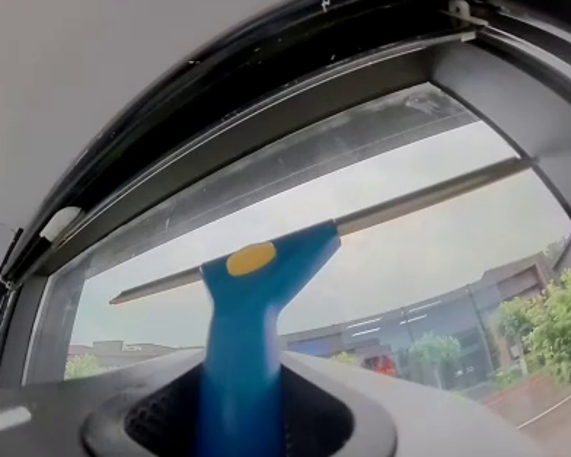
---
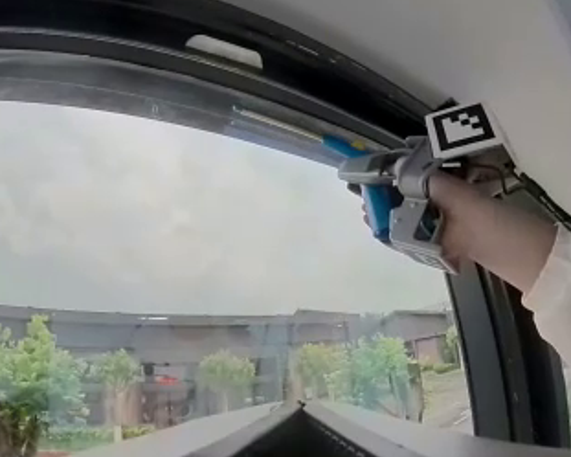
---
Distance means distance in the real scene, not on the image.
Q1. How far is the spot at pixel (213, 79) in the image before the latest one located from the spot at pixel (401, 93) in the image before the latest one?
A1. About 17.1 centimetres

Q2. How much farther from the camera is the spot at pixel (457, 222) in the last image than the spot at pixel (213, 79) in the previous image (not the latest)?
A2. 11.5 centimetres

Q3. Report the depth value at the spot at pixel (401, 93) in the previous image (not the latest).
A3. About 18.7 centimetres

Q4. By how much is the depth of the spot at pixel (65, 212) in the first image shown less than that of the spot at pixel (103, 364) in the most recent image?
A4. 4.7 centimetres

